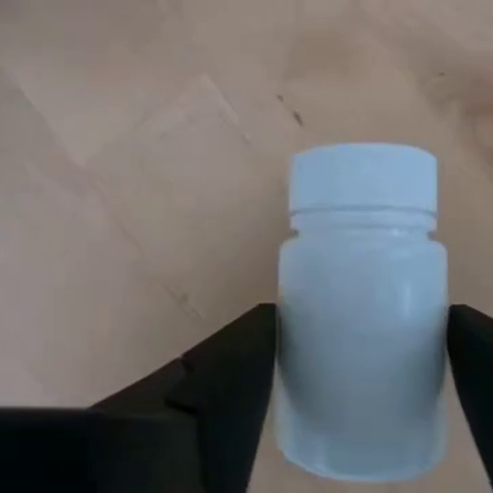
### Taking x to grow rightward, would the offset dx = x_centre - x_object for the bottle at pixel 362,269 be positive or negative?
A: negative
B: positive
A

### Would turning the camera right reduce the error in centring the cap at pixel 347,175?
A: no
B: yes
B

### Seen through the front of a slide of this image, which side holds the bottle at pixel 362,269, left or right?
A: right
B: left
A

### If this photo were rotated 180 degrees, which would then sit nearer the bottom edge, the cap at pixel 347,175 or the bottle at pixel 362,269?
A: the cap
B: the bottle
A

